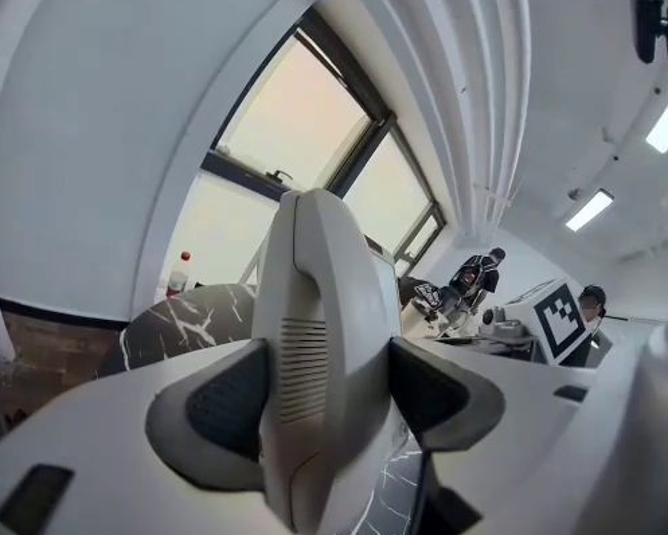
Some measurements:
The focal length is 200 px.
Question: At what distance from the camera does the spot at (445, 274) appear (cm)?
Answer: 405 centimeters.

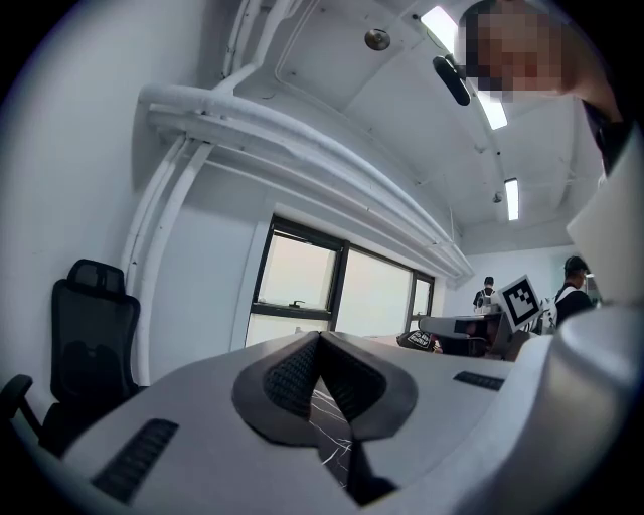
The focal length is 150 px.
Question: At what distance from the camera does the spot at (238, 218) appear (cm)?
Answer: 103 centimeters.

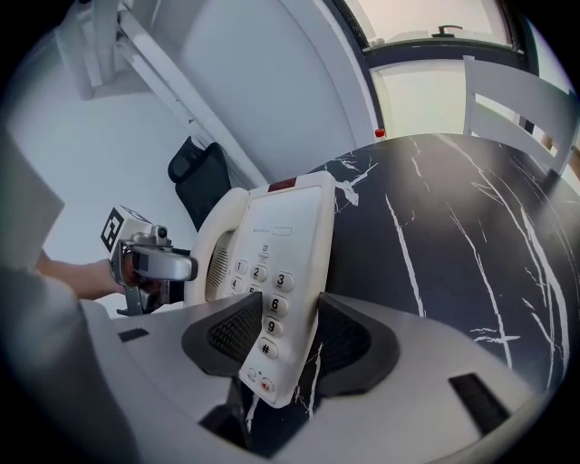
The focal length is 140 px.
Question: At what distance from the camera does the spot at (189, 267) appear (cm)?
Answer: 12 centimeters.

